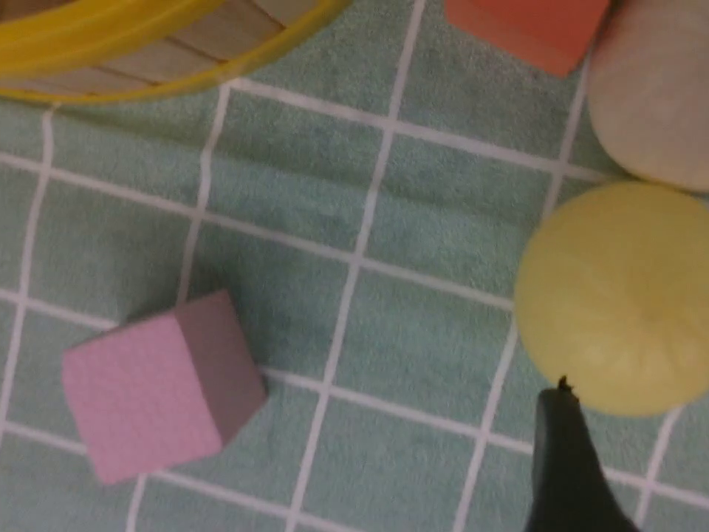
- Is the cream bun at <701, 89> less than 30cm away from where the picture was taken? Answer yes or no.
- Yes
- Say how far the cream bun at <701, 89> is from the yellow bun at <633, 295>.
- Roughly 4.6cm
- Determine whether the yellow bun at <633, 295> is positioned at a distance of less than 8cm from the camera. Answer yes or no.
- No
- What depth would a depth sensor at the camera report for the surface at <132, 428>?
- Roughly 18.7cm
